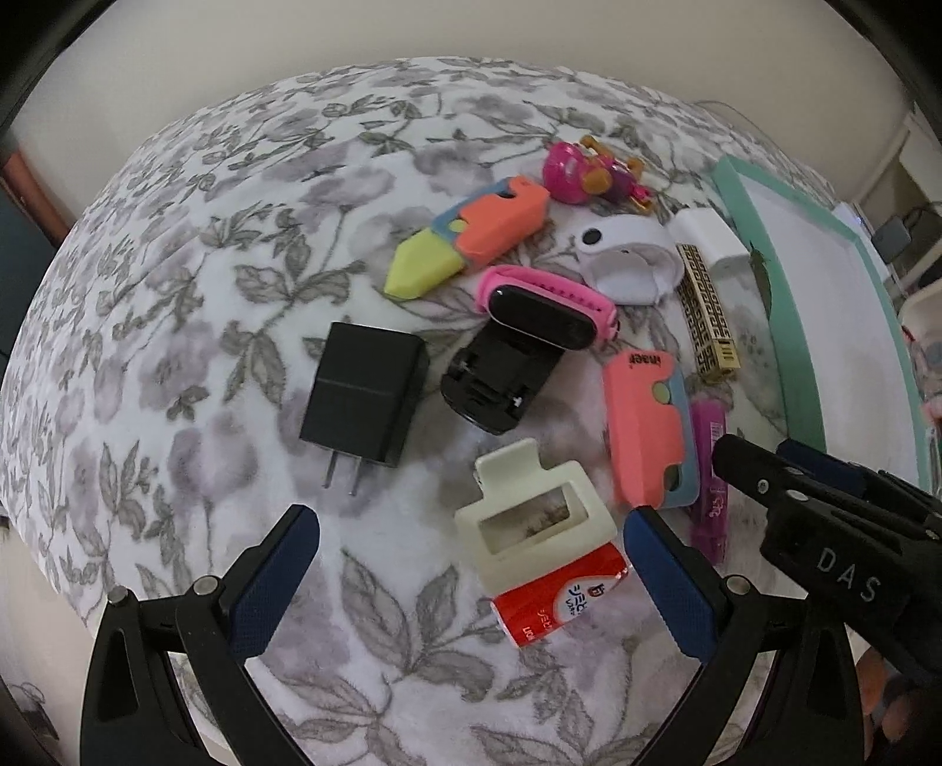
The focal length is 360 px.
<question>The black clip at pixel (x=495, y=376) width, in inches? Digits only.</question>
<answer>1.3</answer>
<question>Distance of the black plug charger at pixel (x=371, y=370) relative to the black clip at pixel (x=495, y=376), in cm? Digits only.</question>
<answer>4.8</answer>
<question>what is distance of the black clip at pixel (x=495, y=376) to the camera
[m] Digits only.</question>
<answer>0.135</answer>
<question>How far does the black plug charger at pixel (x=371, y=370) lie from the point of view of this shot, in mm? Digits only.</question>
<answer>137</answer>
